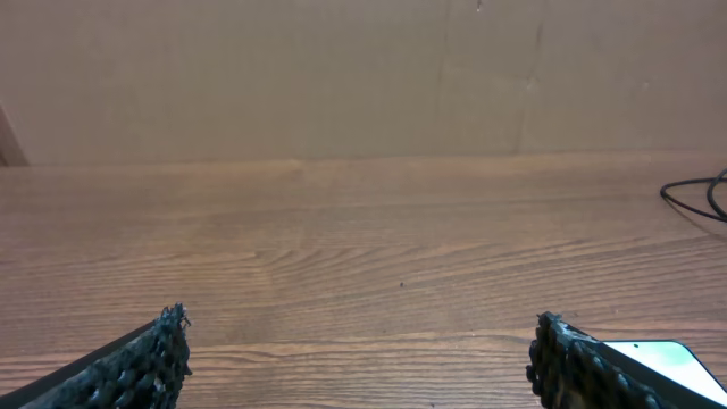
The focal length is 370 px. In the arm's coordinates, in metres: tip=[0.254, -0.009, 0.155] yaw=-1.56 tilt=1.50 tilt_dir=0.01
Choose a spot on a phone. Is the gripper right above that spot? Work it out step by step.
Phone: pixel (667, 357)
Going straight down, the gripper lands: below the image
Offset right in the image ≈ 0.229 m
Offset up in the image ≈ 0.114 m
Image right, in the arm's axes = (cos(yaw), sin(yaw)) = (cos(-1.56), sin(-1.56)) = (0.011, -1.000)
Image up, in the arm's axes = (-sin(yaw), cos(yaw)) = (1.000, 0.011)
Move = offset right × image right + offset up × image up = 0.229 × (0.011, -1.000) + 0.114 × (1.000, 0.011) = (0.117, -0.228) m
New position = tip + move = (0.254, -0.009) + (0.117, -0.228) = (0.371, -0.237) m
Distance to move = √(0.117² + (-0.228)²) = 0.256 m
Lined up (within 0.02 m)? 0.256 ≥ 0.02, so no
